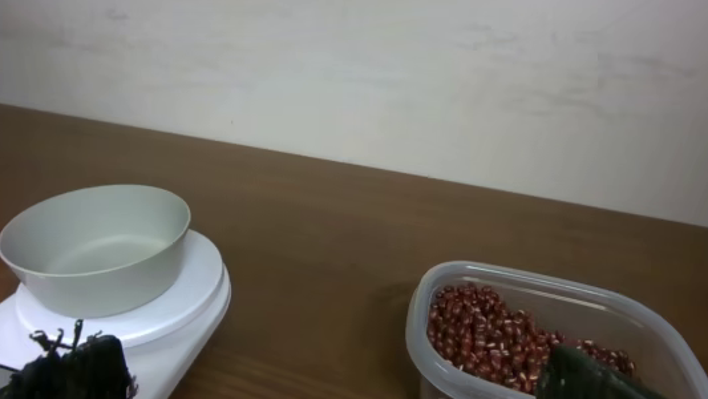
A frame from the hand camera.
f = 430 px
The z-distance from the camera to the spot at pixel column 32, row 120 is 702 mm.
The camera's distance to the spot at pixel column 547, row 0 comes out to 496 mm.
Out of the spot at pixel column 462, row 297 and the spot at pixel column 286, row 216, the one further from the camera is the spot at pixel column 286, row 216.
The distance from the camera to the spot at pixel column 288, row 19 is 576 mm.
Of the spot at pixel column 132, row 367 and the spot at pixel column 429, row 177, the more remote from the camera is the spot at pixel column 429, row 177.
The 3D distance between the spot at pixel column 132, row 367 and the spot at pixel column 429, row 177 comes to 458 mm.
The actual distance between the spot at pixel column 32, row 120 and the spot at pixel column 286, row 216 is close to 527 mm.
